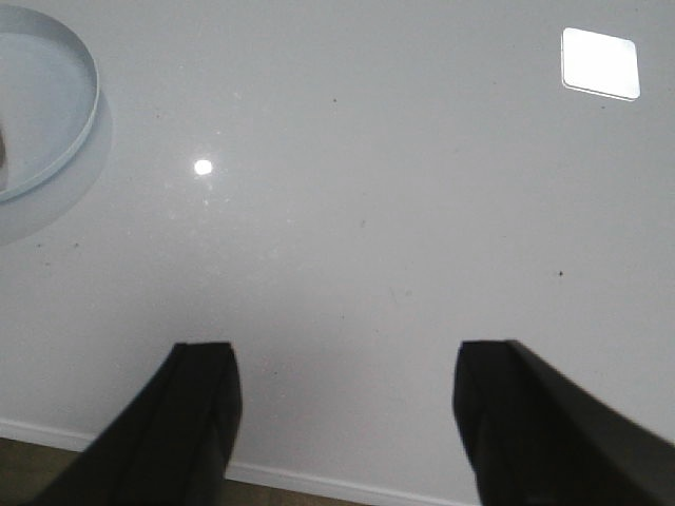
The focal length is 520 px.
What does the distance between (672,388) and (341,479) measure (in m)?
0.236

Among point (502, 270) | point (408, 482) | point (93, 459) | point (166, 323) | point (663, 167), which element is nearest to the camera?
point (93, 459)

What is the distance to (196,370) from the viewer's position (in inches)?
3.85

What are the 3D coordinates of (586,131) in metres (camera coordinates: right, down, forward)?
(0.217, -0.094, 0.449)

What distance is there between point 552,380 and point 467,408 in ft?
0.058

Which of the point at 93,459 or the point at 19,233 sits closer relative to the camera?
the point at 93,459

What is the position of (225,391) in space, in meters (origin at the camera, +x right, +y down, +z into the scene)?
(-0.020, 0.028, 0.098)

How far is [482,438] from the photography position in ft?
0.303

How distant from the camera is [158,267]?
356 millimetres

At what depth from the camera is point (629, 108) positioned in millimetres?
466

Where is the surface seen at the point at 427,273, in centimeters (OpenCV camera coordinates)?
(6.8, 2.4, 37.4)

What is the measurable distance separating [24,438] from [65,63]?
0.282 m

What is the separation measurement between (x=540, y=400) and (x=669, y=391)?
1.120 ft

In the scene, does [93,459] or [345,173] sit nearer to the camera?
[93,459]

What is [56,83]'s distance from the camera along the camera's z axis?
40.9 cm

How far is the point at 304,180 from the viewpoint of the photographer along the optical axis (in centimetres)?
39.6

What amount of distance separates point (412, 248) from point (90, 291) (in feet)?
0.733

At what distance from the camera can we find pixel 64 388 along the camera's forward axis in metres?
0.317

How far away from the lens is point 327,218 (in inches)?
15.12

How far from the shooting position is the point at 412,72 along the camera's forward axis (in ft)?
1.493

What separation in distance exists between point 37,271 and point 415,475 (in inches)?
10.83

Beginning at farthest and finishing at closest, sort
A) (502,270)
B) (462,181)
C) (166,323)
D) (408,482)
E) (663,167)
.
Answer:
(663,167) → (462,181) → (502,270) → (166,323) → (408,482)
